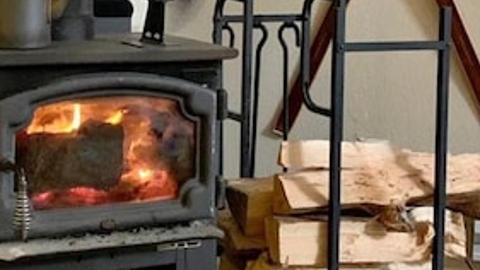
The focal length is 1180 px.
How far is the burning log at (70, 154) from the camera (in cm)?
237.3
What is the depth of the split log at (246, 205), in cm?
274.0
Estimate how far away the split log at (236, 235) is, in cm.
278.1
